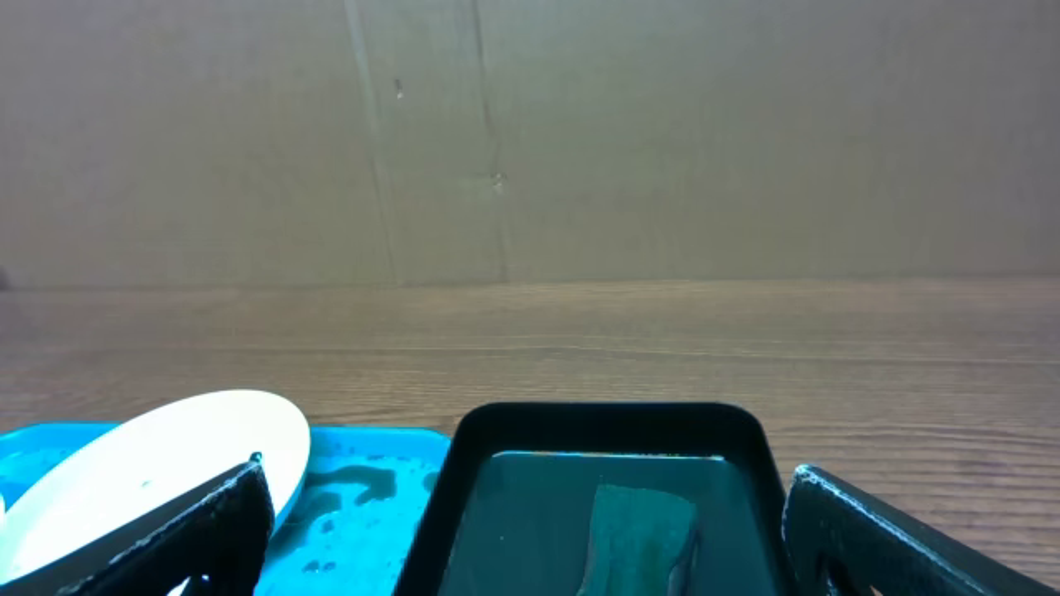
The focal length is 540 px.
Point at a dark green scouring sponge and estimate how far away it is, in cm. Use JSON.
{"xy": [641, 527], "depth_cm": 27.4}
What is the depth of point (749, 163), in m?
0.544
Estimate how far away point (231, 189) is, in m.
0.677
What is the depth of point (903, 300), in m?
0.516
